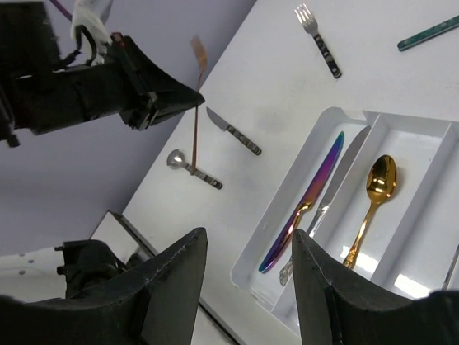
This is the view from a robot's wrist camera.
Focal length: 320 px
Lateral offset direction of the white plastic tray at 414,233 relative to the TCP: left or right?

right

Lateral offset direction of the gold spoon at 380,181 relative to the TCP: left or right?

right

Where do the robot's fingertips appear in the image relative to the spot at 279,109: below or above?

below

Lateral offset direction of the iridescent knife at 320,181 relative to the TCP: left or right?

right

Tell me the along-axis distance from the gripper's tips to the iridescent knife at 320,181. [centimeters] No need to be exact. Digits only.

21

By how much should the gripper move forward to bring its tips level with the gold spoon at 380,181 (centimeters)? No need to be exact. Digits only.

16

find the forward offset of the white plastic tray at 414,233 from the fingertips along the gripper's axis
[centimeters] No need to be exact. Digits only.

10

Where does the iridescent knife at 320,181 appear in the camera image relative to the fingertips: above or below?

above

